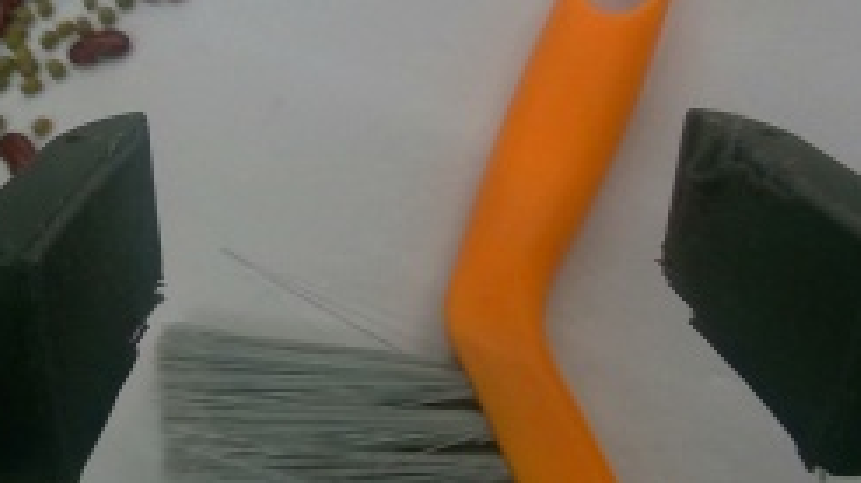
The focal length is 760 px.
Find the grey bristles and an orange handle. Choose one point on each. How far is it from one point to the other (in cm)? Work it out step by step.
Grey bristles: at (337, 467), depth ≈ 14.9 cm
Orange handle: at (554, 183), depth ≈ 15.4 cm
Offset across the image ≈ 7.1 cm
Depth offset = 15.4 − 14.9 = 0.5 cm
Straight-line distance = √(offset across the image² + depth offset²) = √(7.1² + 0.5²) = 7.1 cm
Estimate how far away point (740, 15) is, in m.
0.18
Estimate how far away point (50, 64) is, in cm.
19.7
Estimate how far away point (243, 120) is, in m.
0.19
